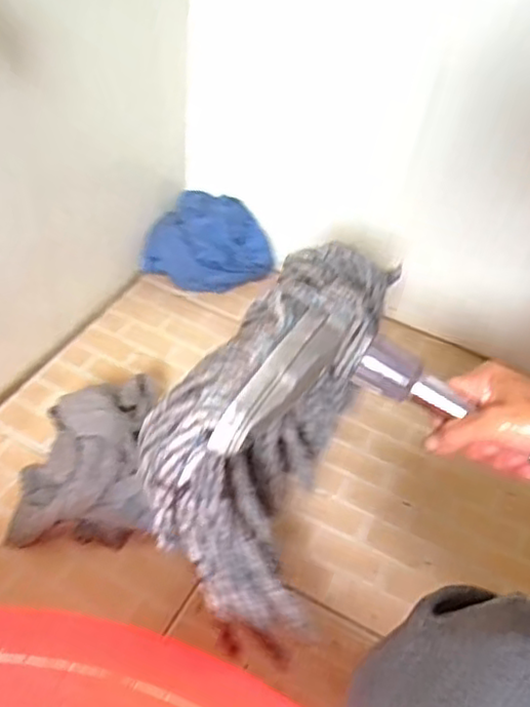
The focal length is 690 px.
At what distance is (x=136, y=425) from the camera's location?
0.686 meters

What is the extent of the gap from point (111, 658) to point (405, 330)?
2.174 feet

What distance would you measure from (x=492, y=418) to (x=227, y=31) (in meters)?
0.571

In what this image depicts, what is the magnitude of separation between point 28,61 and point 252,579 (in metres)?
0.489

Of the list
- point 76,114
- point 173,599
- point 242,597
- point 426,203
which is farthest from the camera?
point 426,203

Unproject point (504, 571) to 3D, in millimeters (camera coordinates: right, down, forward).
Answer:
(240, 218, 692)

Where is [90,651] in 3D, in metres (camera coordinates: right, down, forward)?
(-0.108, 0.185, 0.417)

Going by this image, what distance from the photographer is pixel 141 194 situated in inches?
38.61

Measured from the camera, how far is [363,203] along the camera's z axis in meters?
0.877

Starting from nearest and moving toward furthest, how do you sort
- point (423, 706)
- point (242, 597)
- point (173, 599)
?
point (423, 706)
point (242, 597)
point (173, 599)

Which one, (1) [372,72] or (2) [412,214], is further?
(2) [412,214]

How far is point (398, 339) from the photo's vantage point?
38.51 inches

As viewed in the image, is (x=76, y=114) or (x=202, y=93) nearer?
(x=76, y=114)

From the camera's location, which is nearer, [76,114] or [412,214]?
[76,114]

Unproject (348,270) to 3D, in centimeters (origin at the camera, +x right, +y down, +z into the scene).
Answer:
(6.7, -6.7, 56.5)

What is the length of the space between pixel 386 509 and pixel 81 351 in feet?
1.334

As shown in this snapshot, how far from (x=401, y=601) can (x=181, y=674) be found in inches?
12.04

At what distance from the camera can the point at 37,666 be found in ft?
1.355

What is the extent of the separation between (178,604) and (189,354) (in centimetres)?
33.7

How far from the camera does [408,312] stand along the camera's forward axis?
0.946 metres

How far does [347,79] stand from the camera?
0.793 metres

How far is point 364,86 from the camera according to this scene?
78.2cm

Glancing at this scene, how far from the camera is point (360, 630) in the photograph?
2.062 feet
